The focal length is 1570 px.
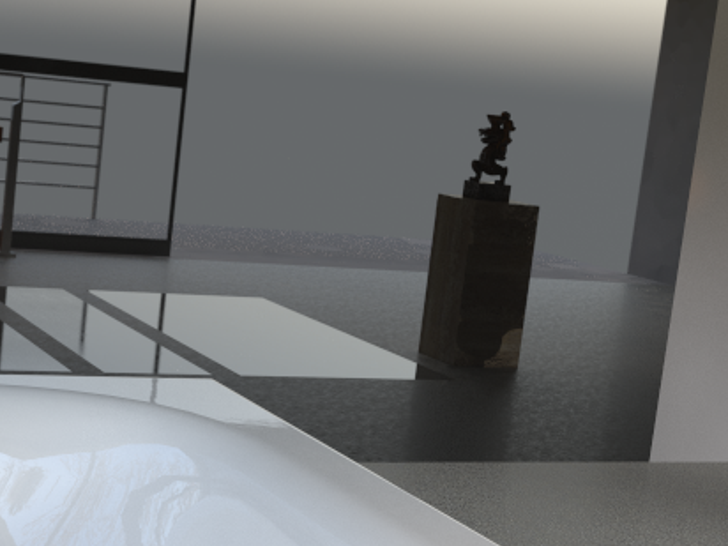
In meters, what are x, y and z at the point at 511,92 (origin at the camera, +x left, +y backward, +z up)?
(-0.44, -4.78, 0.54)

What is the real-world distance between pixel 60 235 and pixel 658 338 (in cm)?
206

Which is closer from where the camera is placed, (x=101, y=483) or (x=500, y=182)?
(x=101, y=483)

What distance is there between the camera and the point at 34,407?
2.82 meters

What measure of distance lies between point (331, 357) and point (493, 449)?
0.67 meters

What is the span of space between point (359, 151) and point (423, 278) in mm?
448

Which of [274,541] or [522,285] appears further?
[522,285]

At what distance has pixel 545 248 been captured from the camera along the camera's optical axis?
4.93m

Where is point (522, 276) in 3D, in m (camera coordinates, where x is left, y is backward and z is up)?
(-0.48, -4.91, -0.01)

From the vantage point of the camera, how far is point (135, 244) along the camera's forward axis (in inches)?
169

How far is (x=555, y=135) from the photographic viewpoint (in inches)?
192

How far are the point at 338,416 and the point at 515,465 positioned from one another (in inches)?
25.2

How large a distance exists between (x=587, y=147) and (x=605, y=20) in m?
0.39

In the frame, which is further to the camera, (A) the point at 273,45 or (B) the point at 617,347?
(B) the point at 617,347

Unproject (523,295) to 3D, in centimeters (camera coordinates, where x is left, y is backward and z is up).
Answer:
(-49, -492, -7)

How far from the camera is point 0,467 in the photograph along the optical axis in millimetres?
2758

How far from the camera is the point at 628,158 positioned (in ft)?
16.5

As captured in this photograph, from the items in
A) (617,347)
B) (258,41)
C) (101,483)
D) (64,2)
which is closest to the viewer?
(101,483)

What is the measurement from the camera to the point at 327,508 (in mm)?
2368

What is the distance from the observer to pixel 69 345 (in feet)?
13.9

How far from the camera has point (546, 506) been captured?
14.8 ft

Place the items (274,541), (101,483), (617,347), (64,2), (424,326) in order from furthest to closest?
(617,347) > (424,326) > (64,2) > (101,483) > (274,541)

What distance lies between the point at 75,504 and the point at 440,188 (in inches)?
86.6
